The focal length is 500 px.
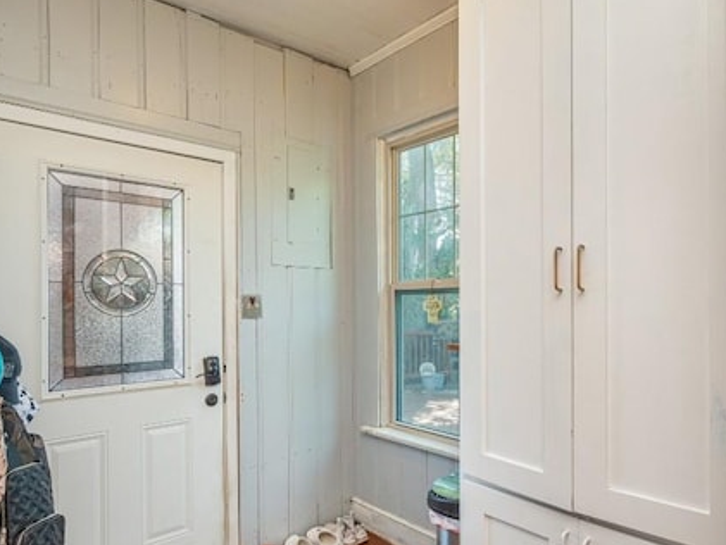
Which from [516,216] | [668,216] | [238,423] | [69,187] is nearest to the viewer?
[668,216]

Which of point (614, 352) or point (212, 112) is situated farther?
point (212, 112)

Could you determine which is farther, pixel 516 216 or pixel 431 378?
pixel 431 378

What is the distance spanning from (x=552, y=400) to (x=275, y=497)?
1.94 meters

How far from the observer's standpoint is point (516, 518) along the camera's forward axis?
4.32 feet

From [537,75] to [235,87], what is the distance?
180 cm

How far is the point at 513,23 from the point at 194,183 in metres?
1.68

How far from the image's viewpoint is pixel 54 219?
2.12m

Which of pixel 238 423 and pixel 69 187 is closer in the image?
pixel 69 187

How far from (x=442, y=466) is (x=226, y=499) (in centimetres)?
111

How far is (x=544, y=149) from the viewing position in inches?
51.8

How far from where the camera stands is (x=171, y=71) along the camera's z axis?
8.10 ft

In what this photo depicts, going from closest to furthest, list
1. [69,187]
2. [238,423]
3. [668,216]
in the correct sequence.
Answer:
[668,216] < [69,187] < [238,423]

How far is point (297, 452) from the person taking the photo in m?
2.77

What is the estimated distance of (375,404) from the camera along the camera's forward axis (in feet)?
9.46

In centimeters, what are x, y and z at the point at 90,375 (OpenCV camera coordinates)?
(-118, 45, 216)

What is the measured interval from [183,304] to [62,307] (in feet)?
1.63

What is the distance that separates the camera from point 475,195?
148 centimetres

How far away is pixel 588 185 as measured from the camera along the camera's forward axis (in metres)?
1.21

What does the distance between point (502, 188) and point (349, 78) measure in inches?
79.9

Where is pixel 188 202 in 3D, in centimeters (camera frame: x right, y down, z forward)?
(-85, -33, 248)

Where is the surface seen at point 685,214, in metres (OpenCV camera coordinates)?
(0.69, -0.12, 1.05)

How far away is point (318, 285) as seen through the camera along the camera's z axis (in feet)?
9.64
